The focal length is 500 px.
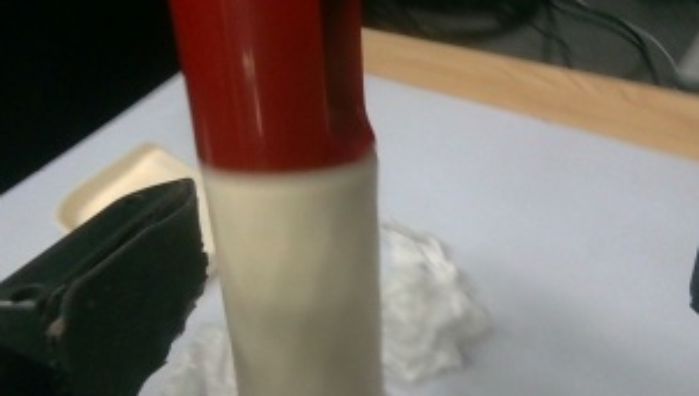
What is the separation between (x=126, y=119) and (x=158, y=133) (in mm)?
62

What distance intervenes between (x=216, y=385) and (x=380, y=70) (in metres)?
0.341

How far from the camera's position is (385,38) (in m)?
0.564

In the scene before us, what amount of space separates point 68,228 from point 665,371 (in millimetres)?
426

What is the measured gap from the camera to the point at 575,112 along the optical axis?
15.88 inches

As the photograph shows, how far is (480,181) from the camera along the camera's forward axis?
1.150ft

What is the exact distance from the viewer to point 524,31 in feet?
5.317

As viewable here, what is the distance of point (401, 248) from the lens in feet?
1.080

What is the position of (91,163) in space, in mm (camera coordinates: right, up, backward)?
(-243, 34, -499)

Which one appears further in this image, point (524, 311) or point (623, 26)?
point (623, 26)

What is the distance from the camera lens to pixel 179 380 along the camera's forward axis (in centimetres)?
30.7

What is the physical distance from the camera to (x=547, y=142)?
36.1 cm

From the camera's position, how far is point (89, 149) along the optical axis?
1.700ft

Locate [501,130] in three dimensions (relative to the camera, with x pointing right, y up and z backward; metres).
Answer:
(0.118, 0.052, -0.381)

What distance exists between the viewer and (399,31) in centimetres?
157.7

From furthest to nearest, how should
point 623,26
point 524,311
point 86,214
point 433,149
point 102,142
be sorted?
1. point 623,26
2. point 102,142
3. point 86,214
4. point 433,149
5. point 524,311

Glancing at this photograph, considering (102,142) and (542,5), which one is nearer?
(102,142)

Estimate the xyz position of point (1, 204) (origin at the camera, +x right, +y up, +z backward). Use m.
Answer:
(-0.317, -0.005, -0.489)

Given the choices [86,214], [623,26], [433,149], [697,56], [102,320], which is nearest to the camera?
[102,320]

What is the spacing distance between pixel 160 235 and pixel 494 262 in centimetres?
25.7

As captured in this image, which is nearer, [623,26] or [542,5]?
[623,26]

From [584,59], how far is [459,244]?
137.3 centimetres

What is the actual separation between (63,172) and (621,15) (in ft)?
5.465
